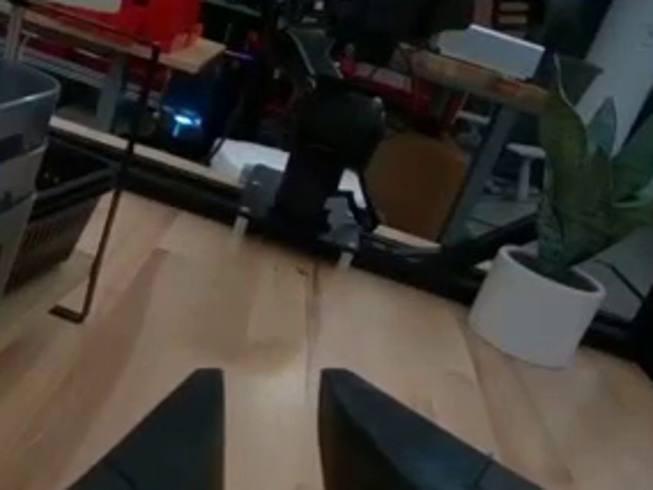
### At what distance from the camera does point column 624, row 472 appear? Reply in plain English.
That's 0.579m.

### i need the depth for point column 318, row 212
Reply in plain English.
Looks like 0.773m.

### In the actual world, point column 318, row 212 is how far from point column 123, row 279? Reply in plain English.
Approximately 0.259m.

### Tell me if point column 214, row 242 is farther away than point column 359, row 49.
Yep

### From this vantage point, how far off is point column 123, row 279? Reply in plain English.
Point column 123, row 279 sits about 0.569m away.

